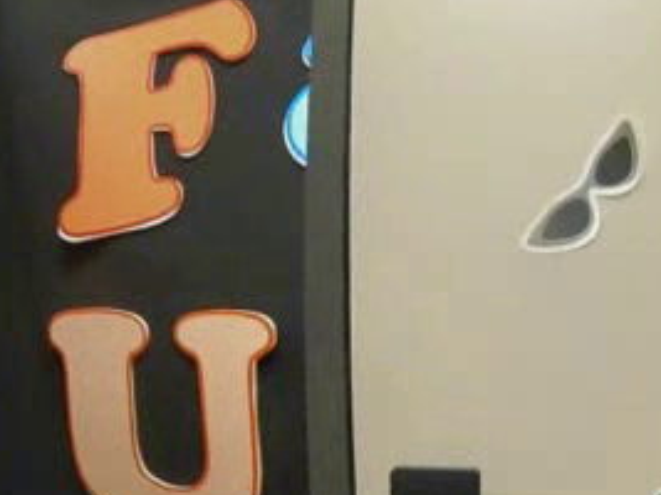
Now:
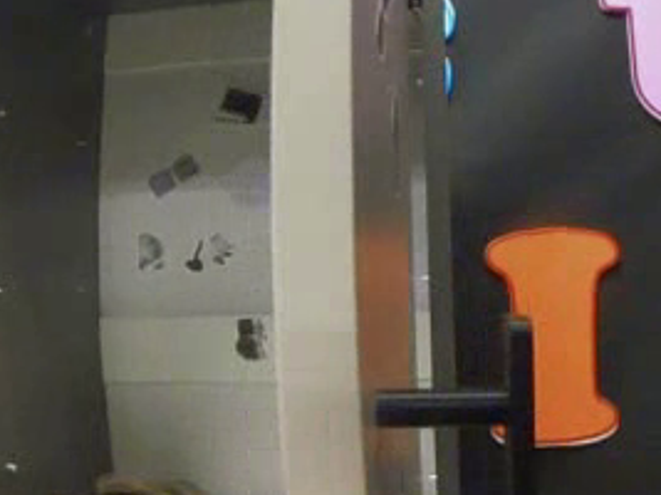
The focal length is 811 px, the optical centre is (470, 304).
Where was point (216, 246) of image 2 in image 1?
hidden
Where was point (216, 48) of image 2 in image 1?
hidden
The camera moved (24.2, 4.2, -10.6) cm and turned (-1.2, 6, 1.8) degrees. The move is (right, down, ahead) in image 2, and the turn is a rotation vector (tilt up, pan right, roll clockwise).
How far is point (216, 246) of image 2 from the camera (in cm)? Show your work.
Match in image 1: hidden, so can't triangulate
Estimated depth ≈ 76.0 cm
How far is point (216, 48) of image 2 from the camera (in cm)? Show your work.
Match in image 1: hidden, so can't triangulate
Estimated depth ≈ 76.3 cm
